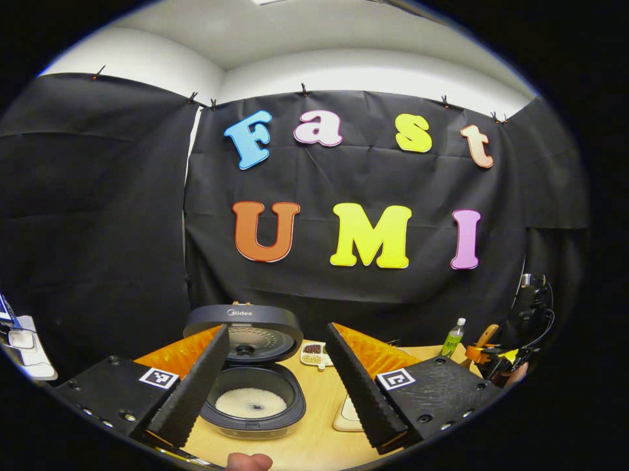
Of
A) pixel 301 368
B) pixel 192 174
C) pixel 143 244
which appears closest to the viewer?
pixel 301 368

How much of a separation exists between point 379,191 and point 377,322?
626 mm

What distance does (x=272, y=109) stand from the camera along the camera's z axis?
877 mm

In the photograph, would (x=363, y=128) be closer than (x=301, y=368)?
No

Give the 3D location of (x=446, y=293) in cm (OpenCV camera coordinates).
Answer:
(60.3, 28.5, 77.1)

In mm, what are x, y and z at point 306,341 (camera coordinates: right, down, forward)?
(-18, 450, 692)

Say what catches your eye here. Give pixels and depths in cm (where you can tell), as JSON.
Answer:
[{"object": "rice cooker", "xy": [251, 392], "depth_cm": 34.4}, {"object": "small divided dish", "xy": [313, 354], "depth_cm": 59.4}, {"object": "wooden table", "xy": [320, 438]}, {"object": "green-labelled bottle", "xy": [452, 337]}]

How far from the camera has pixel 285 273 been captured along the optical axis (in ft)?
2.851

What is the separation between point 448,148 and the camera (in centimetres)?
75.6

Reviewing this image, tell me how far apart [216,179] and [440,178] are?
1.045 metres

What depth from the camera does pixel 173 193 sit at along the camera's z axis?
82.8cm

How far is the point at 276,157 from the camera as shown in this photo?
0.881 metres

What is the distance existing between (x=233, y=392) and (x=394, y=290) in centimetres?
72.2

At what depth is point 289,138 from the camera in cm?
86.7

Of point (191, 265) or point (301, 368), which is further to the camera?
point (191, 265)

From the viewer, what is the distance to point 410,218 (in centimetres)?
80.0

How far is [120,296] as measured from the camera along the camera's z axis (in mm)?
545

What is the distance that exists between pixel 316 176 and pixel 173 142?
0.751 meters
